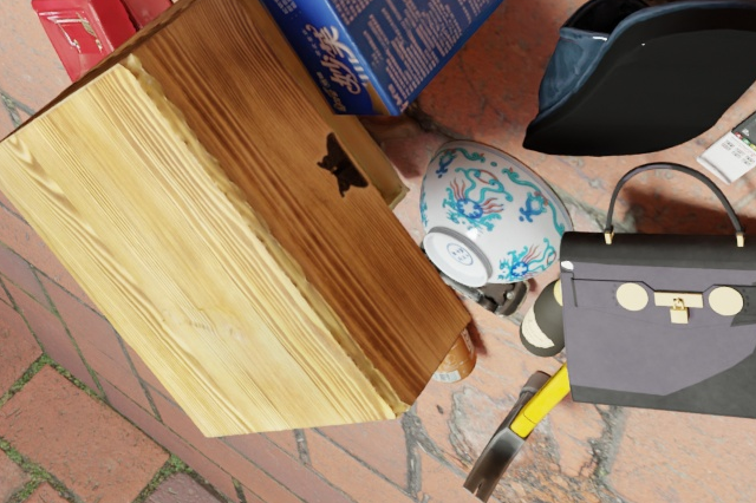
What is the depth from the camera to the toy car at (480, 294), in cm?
103.5
